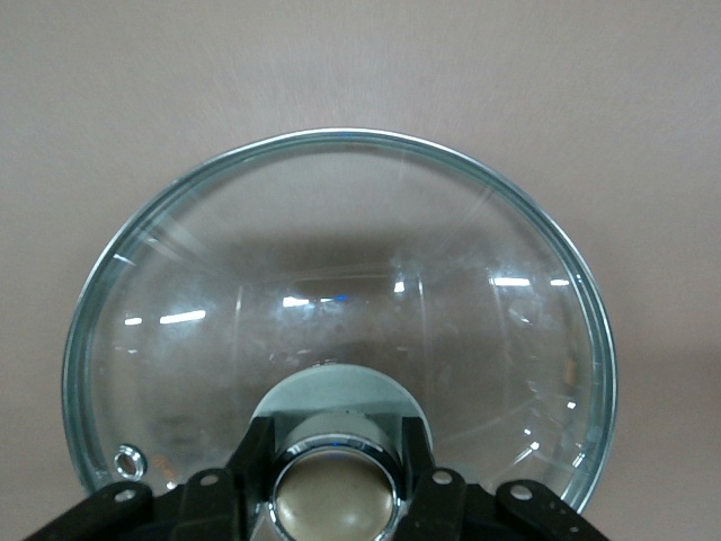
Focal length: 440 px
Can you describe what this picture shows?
A black gripper is positioned around the shiny round knob of a clear glass lid, seen against a plain beige surface.

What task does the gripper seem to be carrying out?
Grasping a lid by its knob

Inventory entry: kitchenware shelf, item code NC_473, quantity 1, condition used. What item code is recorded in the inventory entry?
NC_473

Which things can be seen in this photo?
A round glass lid with a knob and a small metal-rimmed vent hole, black gripper fingers, and a plain beige surface.

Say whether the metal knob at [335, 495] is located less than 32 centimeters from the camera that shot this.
Yes

